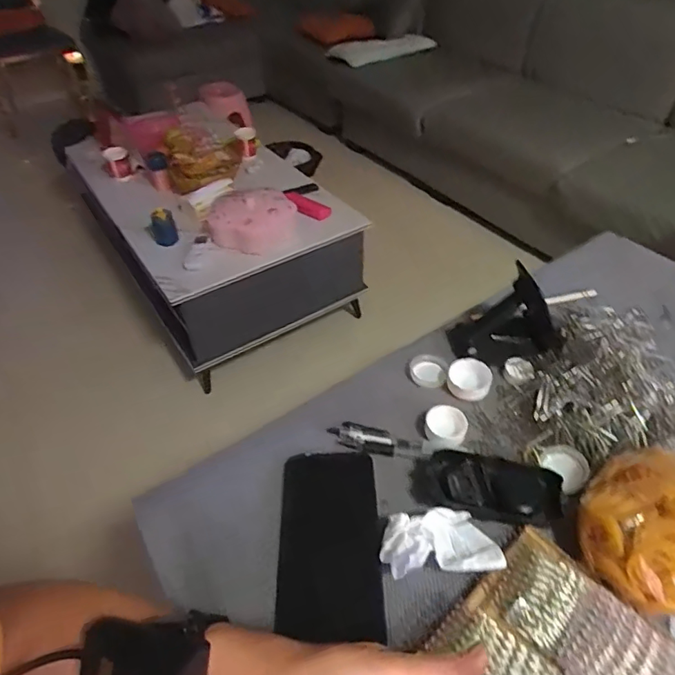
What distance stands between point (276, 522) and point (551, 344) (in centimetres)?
33.6

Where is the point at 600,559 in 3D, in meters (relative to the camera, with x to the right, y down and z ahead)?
(0.198, 0.167, 0.383)

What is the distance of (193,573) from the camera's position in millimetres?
415

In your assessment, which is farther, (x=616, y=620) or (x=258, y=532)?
(x=258, y=532)

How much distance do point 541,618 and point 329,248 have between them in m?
1.146

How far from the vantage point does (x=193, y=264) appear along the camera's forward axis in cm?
129.1

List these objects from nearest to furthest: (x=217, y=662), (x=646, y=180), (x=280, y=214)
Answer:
(x=217, y=662), (x=280, y=214), (x=646, y=180)

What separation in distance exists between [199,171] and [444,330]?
1198 mm

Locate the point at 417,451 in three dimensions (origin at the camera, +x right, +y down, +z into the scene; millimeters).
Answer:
(75, 106, 477)

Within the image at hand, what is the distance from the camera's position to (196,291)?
1.242 meters

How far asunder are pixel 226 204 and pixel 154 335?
54.9cm

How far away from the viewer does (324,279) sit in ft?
4.753

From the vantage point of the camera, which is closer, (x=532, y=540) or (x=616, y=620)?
(x=616, y=620)

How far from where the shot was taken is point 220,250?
1.340 m

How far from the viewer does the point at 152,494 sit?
452 mm

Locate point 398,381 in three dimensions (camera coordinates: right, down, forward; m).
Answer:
(0.066, 0.047, 0.551)

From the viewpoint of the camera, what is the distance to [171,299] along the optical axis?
1.227m

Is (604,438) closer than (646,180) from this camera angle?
Yes

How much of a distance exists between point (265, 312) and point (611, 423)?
3.437 ft

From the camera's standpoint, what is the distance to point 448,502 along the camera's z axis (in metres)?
0.425

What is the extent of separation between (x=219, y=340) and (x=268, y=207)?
37.7cm

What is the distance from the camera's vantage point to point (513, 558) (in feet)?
1.295

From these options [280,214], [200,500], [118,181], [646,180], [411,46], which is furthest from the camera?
[411,46]
